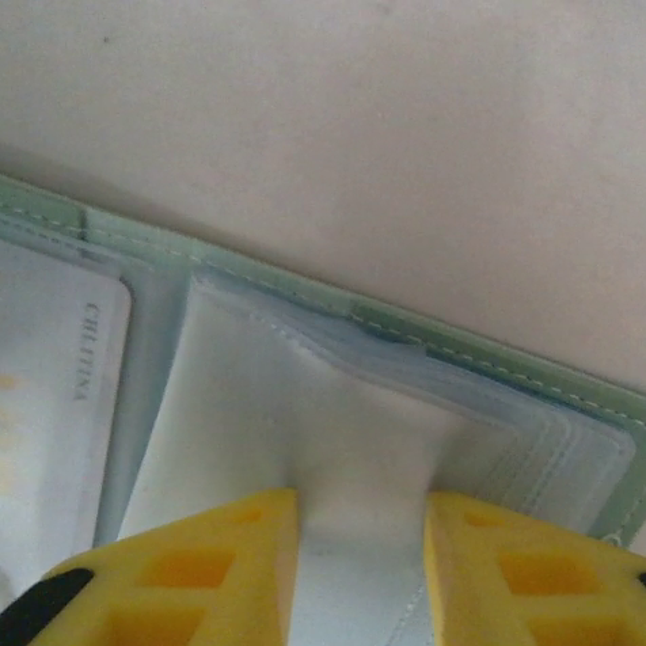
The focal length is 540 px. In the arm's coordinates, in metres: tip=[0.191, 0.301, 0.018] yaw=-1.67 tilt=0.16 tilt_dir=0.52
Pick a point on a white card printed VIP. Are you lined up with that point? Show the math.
White card printed VIP: at (25, 327)
Spot straight below the gripper: (364, 508)
Error right in the image: about -0.059 m
Error up in the image: about 0.031 m
Image right, in the arm's axes = (cos(yaw), sin(yaw)) = (cos(-1.67), sin(-1.67)) = (-0.099, -0.995)
Image up, in the arm's axes = (-sin(yaw), cos(yaw)) = (0.995, -0.099)
Move = error right * image right + error up * image up = -0.059 * (-0.099, -0.995) + 0.031 * (0.995, -0.099) = (0.037, 0.056) m
New position = tip + move = (0.191, 0.301) + (0.037, 0.056) = (0.228, 0.357) m
Length of the move = sqrt(0.037^2 + 0.056^2) = 0.067 m
Lined up (within 0.02 m)? 0.067 >= 0.02, so no
